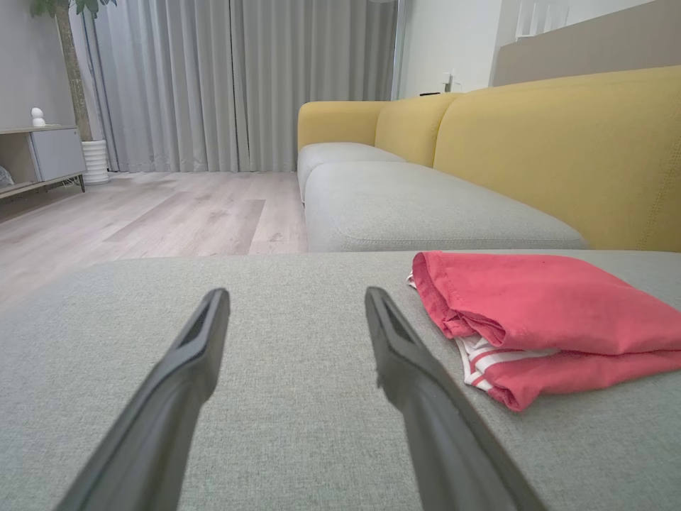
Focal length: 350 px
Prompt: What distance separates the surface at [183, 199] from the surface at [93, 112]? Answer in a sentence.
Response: Between the surface at [183, 199] and the surface at [93, 112], the distance is 1.792 m.

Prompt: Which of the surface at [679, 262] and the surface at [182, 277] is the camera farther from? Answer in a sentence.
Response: Comparing the surface at [679, 262] with the surface at [182, 277], the object at greater depth is the surface at [679, 262].

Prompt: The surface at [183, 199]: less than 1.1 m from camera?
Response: no

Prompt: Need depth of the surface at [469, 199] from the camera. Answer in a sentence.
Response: Along the camera's viewing axis, the surface at [469, 199] is 0.903 m out.

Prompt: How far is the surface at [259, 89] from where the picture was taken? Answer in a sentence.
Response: The distance from the camera to the surface at [259, 89] comes out to 3.230 m.

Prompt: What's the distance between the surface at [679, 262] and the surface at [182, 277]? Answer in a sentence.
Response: The distance from the surface at [679, 262] to the surface at [182, 277] is 0.670 m.

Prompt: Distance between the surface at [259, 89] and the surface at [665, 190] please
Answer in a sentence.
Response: Measured point to point, the surface at [259, 89] and the surface at [665, 190] are 3.219 m apart.

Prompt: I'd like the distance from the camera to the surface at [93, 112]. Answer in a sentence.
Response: Measured from the camera, the surface at [93, 112] is 3.067 m away.

